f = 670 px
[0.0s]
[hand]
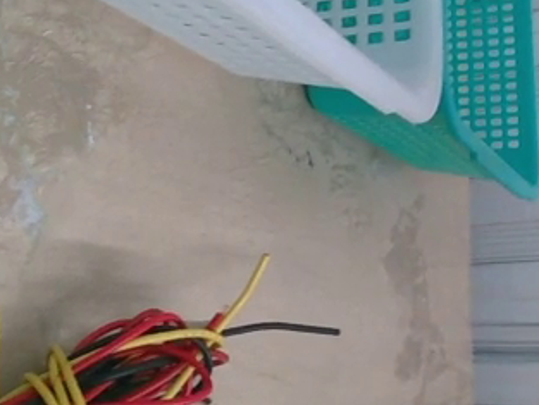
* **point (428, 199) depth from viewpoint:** 24.5 inches
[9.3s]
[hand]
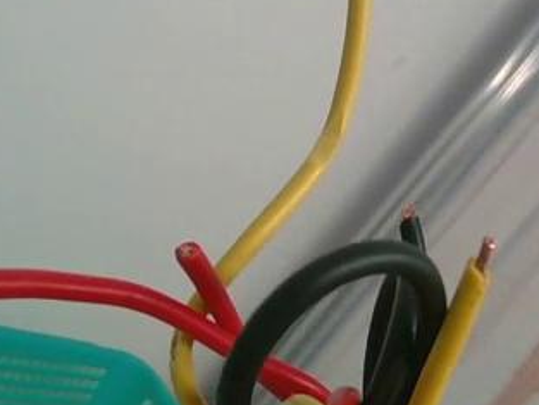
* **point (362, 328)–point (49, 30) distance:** 19.5 inches
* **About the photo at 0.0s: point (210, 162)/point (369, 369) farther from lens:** point (369, 369)
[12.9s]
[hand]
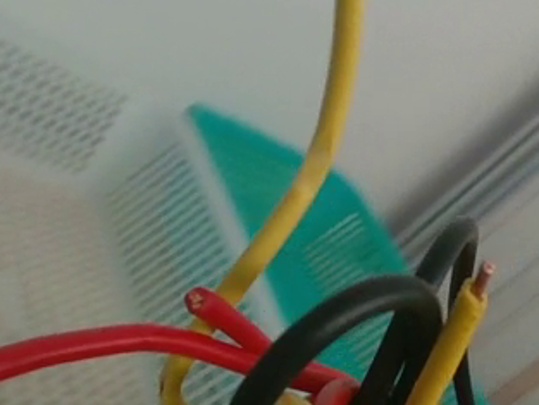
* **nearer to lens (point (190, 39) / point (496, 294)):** point (190, 39)
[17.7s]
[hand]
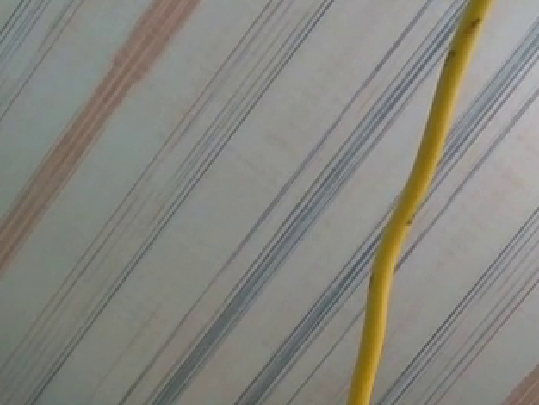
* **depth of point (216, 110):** 26.6 inches
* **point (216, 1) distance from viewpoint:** 26.2 inches
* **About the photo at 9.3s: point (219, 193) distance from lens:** 29.1 inches
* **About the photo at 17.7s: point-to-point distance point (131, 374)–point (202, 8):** 14.9 inches
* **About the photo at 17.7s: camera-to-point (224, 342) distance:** 27.4 inches
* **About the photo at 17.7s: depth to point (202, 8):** 26.3 inches
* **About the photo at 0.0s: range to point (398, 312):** 21.3 inches
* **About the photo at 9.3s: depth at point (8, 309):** 26.3 inches
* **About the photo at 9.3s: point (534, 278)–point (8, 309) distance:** 21.7 inches
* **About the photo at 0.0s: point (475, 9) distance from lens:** 23.7 inches
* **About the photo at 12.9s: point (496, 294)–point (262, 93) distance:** 16.1 inches
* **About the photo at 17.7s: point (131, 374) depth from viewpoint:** 28.0 inches
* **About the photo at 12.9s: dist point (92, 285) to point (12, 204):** 3.3 inches
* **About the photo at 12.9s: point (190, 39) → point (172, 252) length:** 9.7 inches
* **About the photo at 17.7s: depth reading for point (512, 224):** 25.6 inches
